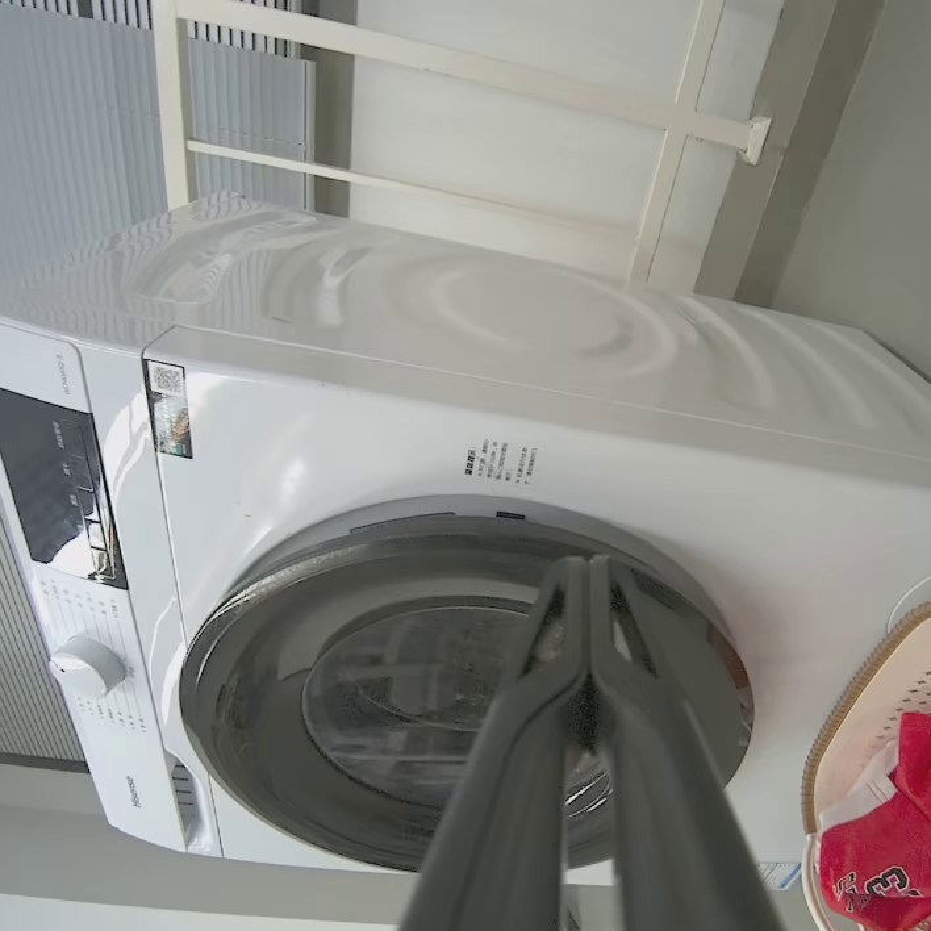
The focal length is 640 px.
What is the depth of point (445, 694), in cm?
58.6
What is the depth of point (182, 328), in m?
0.431
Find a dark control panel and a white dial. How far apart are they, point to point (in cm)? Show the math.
Dark control panel: pixel (47, 487), depth ≈ 45.9 cm
White dial: pixel (83, 668), depth ≈ 53.2 cm
Offset across the image ≈ 15.7 cm
Depth offset = 53.2 - 45.9 = 7.3 cm
Straight-line distance = sqrt(offset across the image^2 + depth offset^2) = sqrt(15.7^2 + 7.3^2) = 17.3 cm
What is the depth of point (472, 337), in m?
0.519
